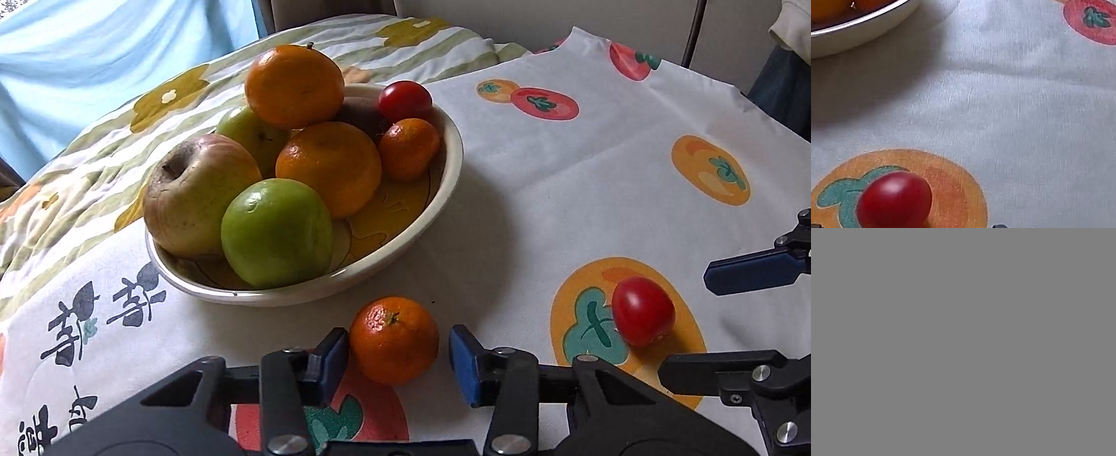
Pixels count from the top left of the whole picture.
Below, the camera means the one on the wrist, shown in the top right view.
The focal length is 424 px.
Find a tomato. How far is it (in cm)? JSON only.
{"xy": [894, 207], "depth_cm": 17.4}
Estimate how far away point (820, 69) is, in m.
0.270
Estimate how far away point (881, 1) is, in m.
0.265
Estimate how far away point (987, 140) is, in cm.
22.2
